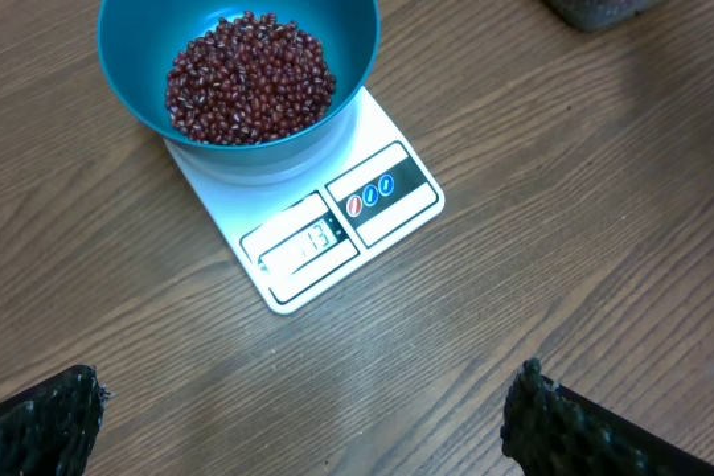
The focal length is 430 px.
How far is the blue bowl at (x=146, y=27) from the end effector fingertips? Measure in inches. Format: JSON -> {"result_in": 11.1}
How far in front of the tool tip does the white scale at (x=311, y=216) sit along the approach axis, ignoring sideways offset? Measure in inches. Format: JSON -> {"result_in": 8.5}
